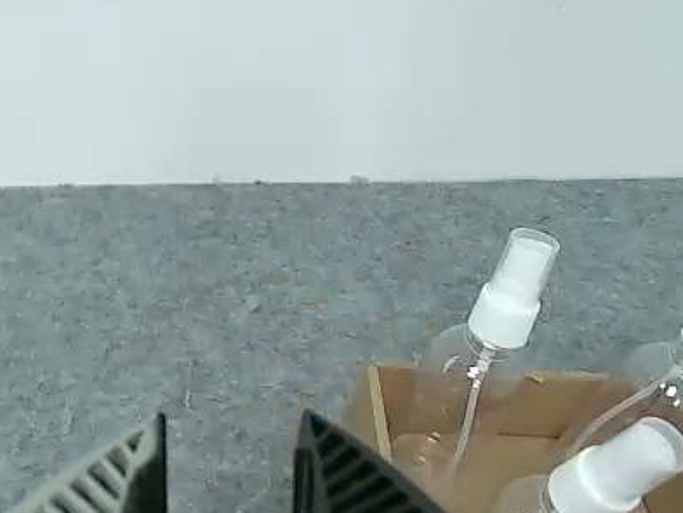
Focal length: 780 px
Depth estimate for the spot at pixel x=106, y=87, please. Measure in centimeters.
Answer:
Around 45.4 cm
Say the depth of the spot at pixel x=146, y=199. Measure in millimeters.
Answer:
Around 463 mm
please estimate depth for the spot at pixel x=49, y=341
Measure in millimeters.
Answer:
Around 375 mm
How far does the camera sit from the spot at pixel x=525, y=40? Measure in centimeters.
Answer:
Around 49.5 cm
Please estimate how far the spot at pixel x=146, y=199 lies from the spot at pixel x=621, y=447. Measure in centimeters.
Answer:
Around 30.9 cm
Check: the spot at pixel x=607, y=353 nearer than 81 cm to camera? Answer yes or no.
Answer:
Yes
